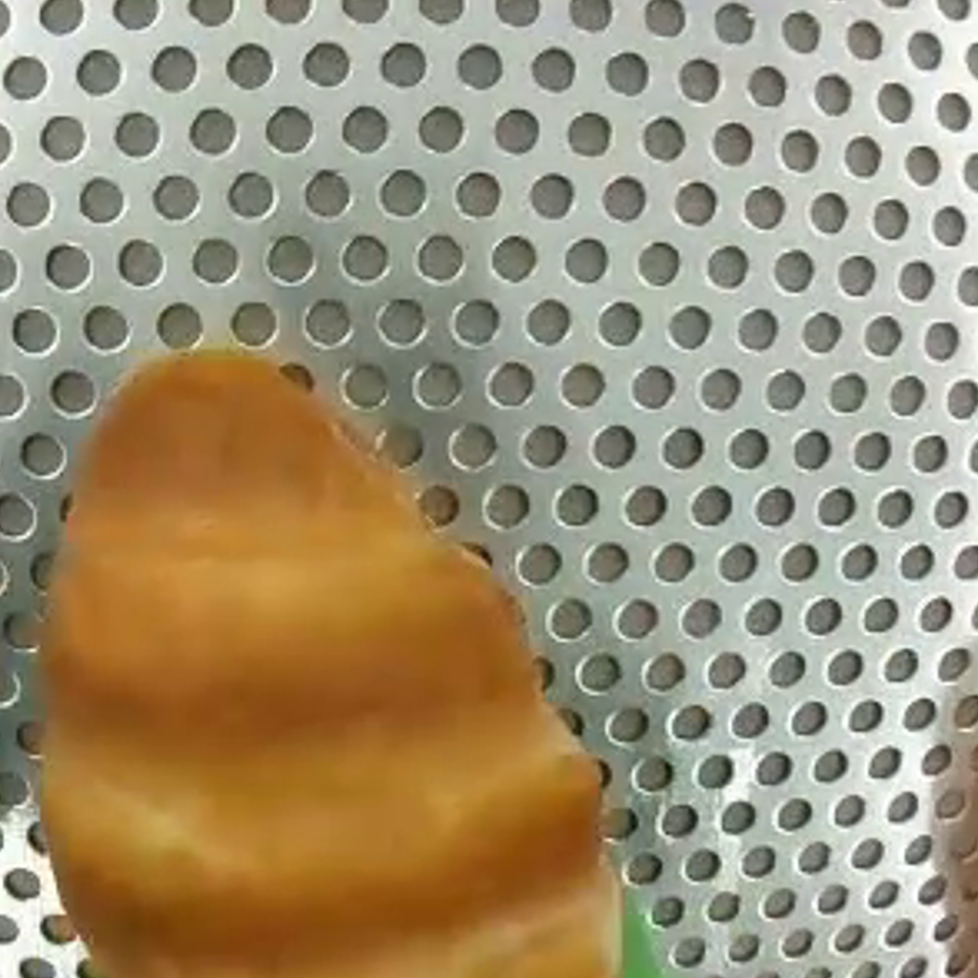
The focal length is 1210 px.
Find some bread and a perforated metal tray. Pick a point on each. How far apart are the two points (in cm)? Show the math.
Bread: at (317, 796), depth ≈ 9.9 cm
Perforated metal tray: at (806, 211), depth ≈ 12.6 cm
Difference in the image plane ≈ 8.2 cm
Depth difference = 12.6 − 9.9 = 2.7 cm
Total distance = √(difference in the image plane² + depth difference²) = √(8.2² + 2.7²) = 8.6 cm
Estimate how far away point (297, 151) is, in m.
0.123
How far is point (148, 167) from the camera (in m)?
0.122
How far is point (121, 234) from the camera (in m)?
0.124
